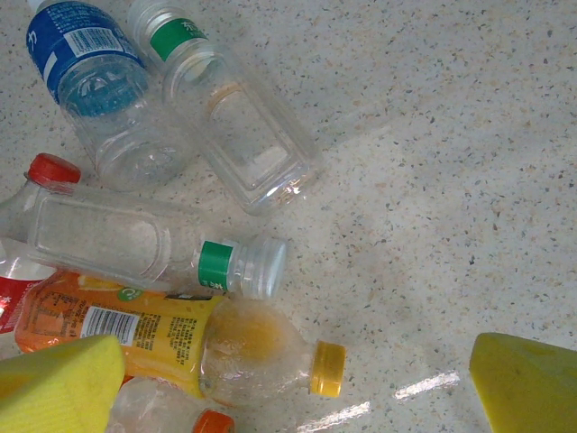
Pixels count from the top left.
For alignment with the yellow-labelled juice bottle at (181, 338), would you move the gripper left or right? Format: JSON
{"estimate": "left"}

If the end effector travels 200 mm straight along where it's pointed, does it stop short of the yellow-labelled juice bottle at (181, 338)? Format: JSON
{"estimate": false}

